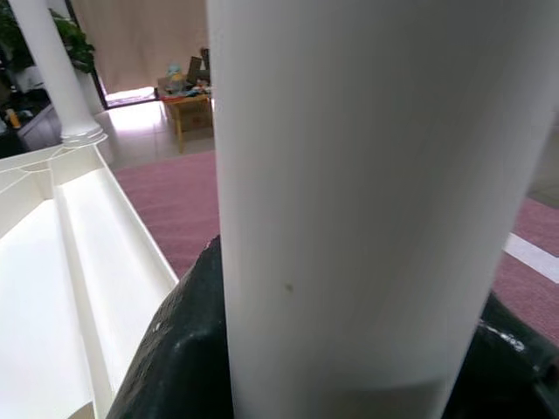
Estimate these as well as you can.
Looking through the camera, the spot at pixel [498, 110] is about 0.046 metres away.
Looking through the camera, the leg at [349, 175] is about 0.050 metres away.
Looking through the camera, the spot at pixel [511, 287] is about 0.278 metres away.
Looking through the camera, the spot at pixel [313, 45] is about 0.046 metres away.
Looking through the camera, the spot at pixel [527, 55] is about 0.044 metres away.
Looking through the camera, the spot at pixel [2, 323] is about 0.285 metres away.
